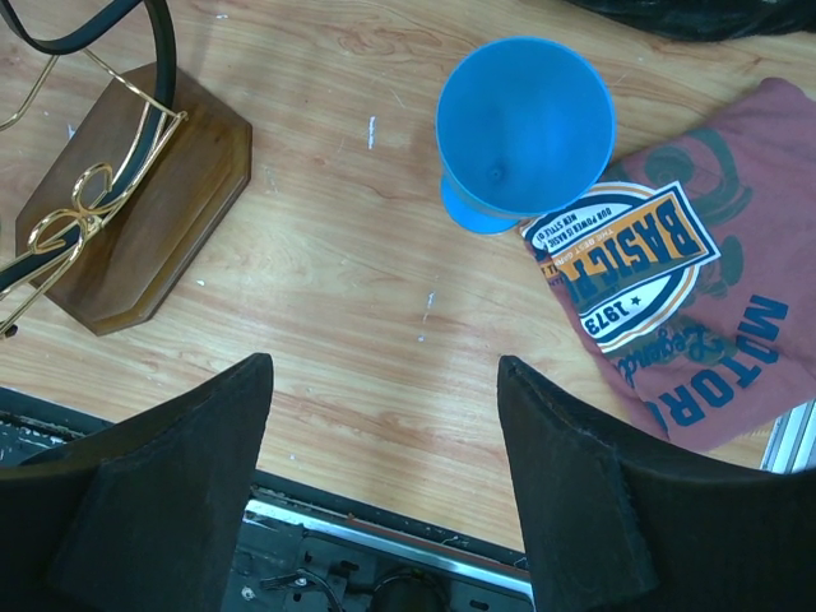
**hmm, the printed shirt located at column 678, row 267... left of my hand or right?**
right

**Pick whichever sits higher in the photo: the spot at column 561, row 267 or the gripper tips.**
the spot at column 561, row 267

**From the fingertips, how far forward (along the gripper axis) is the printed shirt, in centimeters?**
17.1 cm

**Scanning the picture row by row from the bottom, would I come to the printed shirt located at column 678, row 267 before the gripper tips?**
no

